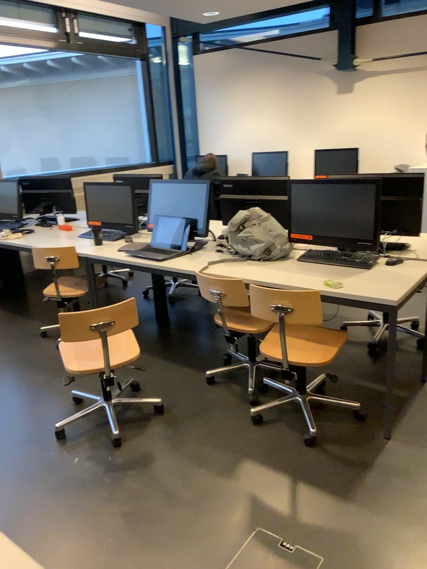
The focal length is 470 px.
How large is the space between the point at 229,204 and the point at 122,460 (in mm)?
2000

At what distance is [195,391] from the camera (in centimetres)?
289

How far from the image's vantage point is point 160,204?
11.3 ft

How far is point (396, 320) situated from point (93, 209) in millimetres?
2564

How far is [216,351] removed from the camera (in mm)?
3389

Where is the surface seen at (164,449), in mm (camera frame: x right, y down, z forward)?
(-241, 858, 2373)

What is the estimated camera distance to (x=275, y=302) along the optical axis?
7.36 ft

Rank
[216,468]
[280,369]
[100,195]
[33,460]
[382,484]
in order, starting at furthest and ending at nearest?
[100,195] → [280,369] → [33,460] → [216,468] → [382,484]

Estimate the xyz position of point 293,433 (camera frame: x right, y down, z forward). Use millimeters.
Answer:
(414, 794, 2418)

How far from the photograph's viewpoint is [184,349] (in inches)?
136

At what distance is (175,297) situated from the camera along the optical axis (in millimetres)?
4457

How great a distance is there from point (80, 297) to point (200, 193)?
47.7 inches

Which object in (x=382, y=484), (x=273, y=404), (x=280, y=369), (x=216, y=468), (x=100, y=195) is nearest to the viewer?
(x=382, y=484)

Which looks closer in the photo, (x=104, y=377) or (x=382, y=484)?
(x=382, y=484)

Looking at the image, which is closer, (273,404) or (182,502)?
(182,502)

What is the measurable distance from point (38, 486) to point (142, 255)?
1627 mm

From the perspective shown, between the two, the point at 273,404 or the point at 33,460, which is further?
the point at 273,404

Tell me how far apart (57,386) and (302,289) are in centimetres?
177

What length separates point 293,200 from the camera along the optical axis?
2930 millimetres

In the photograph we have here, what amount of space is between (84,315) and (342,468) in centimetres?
138

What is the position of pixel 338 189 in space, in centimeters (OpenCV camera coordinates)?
(71, -51, 268)

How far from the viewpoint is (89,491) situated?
211 cm

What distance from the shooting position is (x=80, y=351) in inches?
98.3
